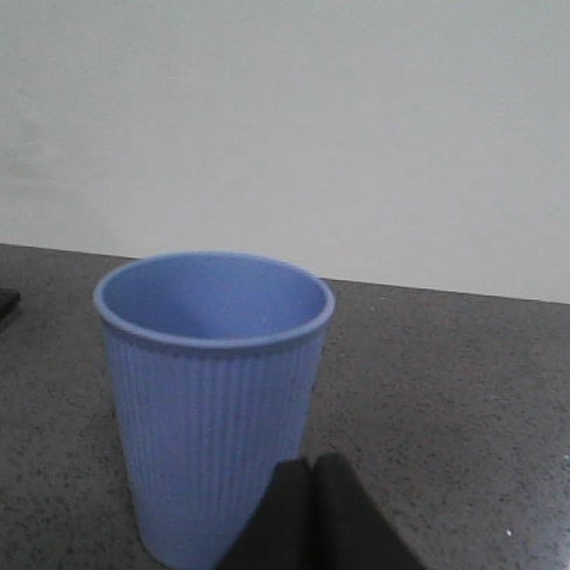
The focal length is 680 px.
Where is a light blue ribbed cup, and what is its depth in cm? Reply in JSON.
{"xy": [237, 364], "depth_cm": 20.5}
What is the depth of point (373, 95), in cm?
49.9
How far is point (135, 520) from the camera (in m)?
0.286
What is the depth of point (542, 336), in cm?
48.1
